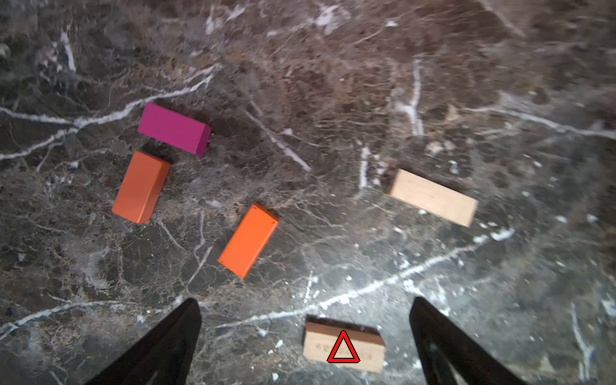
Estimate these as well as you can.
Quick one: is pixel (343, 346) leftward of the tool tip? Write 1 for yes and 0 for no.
0

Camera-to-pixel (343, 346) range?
roughly 19.9 cm

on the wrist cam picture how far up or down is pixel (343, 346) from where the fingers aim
down 12.5 cm

